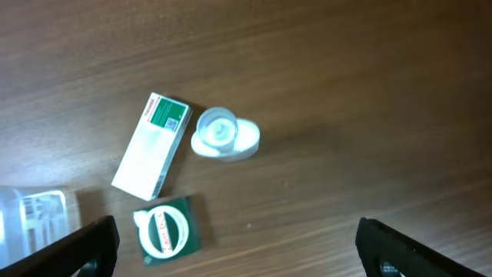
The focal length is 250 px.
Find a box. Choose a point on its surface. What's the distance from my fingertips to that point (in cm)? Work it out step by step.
Where the fingertips would meet: pixel (243, 229), depth ≈ 9.5 cm
Box: pixel (166, 115), depth ≈ 29.7 cm
Ahead = object depth − fingertip depth = 29.7 − 9.5 = 20.2 cm
Right of the fingertips ≈ -9.2 cm
Down from the fingertips ≈ -6.2 cm
Total distance = √(ahead² + right² + down²) = √(20.2² + (-9.2)² + (-6.2)²) = 23.0 cm
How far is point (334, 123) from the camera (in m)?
0.313
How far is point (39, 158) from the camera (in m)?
0.321
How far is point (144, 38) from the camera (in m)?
0.340
